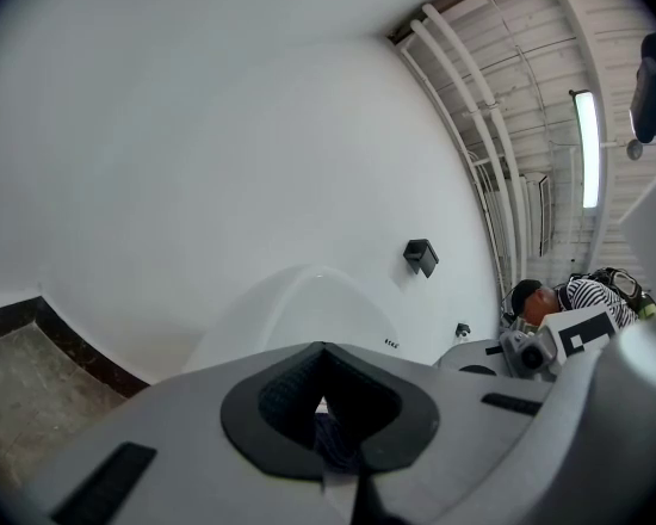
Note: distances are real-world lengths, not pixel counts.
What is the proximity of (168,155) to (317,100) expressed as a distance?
625mm

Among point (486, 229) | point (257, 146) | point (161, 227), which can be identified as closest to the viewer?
point (161, 227)

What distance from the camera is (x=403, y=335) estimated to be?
2.822 feet

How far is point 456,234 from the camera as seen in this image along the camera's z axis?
123.5 cm

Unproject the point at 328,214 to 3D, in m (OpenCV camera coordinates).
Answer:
(0.002, -0.173, 0.630)

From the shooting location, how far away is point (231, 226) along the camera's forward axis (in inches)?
17.97

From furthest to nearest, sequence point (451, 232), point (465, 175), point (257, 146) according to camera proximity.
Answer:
1. point (465, 175)
2. point (451, 232)
3. point (257, 146)

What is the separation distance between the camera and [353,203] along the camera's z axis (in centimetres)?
69.2

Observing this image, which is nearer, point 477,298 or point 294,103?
point 294,103

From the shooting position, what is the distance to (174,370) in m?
0.351

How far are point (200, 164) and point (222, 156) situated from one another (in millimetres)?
66

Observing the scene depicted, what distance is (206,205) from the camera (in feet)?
1.375

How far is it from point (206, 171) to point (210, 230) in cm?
17.6

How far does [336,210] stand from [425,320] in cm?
82.9

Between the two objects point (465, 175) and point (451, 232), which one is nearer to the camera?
point (451, 232)

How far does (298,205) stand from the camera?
1.864 ft

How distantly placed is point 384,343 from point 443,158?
5.266ft

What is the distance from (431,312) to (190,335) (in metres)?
1.180

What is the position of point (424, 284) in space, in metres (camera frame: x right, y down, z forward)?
(0.548, 0.128, 0.959)

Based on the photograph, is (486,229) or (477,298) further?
(486,229)

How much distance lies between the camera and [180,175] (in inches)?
14.84

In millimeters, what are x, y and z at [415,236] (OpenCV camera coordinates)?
(476, -138, 919)

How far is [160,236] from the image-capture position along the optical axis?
353mm
